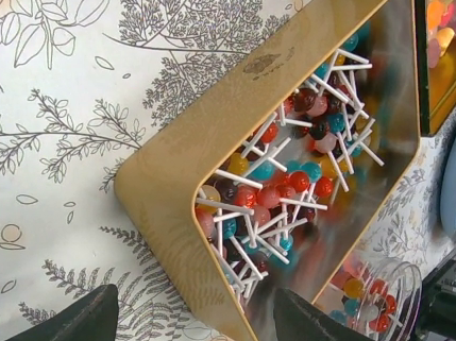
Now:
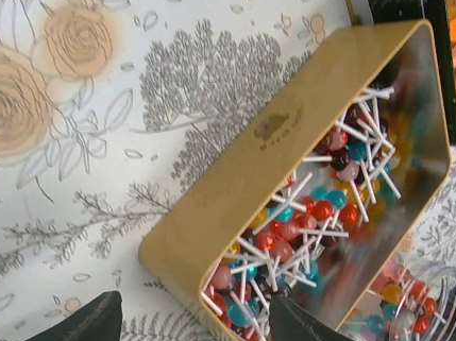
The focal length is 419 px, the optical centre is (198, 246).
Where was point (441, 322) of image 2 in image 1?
[398, 325]
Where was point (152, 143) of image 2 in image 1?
[126, 58]
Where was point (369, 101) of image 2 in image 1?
[346, 72]
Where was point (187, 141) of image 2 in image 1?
[163, 69]
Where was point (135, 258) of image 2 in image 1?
[94, 192]
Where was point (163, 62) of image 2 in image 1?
out of view
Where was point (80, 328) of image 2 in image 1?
on the gripper
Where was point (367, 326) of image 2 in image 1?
hidden
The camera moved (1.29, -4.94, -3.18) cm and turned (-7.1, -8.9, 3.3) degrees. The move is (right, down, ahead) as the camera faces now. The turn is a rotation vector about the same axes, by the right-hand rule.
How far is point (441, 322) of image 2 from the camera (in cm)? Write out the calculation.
In image 1: (398, 325)
Lens distortion: small
Corrected for the turn = (398, 325) rotated by (7.1, 8.9, -3.3) degrees = (484, 263)
Shift in y = 263 - 322 = -59 px
Pixels from centre = 263 - 246 = 17 px
Depth = (focal length * move down - pixels from centre * move ahead) / shift = (419 * (-4.94) - 17 * (-3.18)) / (-59) = (-2069.86 - (-54.06)) / (-59) = -2015.8 / (-59) = 34.2 cm
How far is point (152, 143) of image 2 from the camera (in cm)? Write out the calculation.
In image 1: (126, 58)
Lens distortion: small
Corrected for the turn = (126, 58) rotated by (7.1, 8.9, -3.3) degrees = (177, -2)
Shift in y = -2 - 143 = -145 px
Pixels from centre = -2 - 246 = -248 px
Depth = (focal length * move down - pixels from centre * move ahead) / shift = (419 * (-4.94) - (-248) * (-3.18)) / (-145) = (-2069.86 - 788.64) / (-145) = -2858.5 / (-145) = 19.7 cm
